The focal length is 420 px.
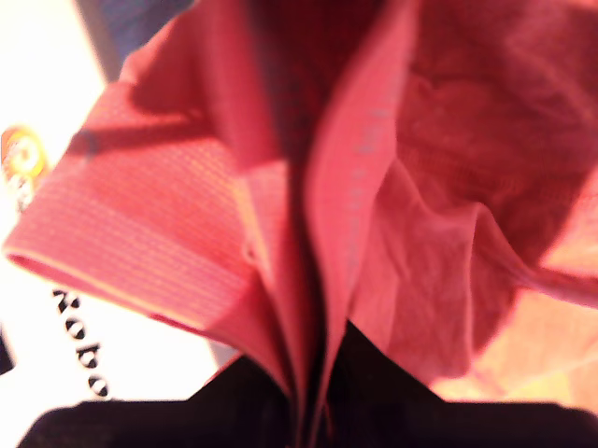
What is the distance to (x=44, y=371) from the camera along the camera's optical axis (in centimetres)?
26.2

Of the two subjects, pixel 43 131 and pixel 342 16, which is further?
pixel 43 131

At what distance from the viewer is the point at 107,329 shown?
24.2 centimetres

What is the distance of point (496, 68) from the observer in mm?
179

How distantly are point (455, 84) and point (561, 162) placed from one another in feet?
0.179

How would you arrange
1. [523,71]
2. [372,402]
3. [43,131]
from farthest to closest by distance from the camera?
[43,131] → [523,71] → [372,402]

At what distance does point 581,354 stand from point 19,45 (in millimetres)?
321

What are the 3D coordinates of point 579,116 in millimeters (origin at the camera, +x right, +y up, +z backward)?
(110, 43, -171)

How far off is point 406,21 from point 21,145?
0.217 m

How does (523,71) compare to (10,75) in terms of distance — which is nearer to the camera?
(523,71)

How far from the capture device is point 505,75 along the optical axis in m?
0.179

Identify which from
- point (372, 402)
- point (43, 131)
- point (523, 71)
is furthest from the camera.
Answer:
point (43, 131)

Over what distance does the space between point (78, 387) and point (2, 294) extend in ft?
0.247

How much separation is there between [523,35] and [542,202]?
2.70 inches

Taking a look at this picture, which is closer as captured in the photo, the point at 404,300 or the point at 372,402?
the point at 372,402

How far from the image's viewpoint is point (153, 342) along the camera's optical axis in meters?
0.236

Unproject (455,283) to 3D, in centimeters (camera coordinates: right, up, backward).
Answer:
(6.7, -2.6, -18.9)

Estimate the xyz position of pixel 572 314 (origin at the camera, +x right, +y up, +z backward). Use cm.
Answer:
(11.5, -3.9, -18.3)

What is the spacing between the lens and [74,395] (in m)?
0.258

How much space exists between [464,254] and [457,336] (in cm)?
3.6

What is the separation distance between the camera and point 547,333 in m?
0.186

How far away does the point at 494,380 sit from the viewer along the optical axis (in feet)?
0.620

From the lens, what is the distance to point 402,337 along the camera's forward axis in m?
0.188
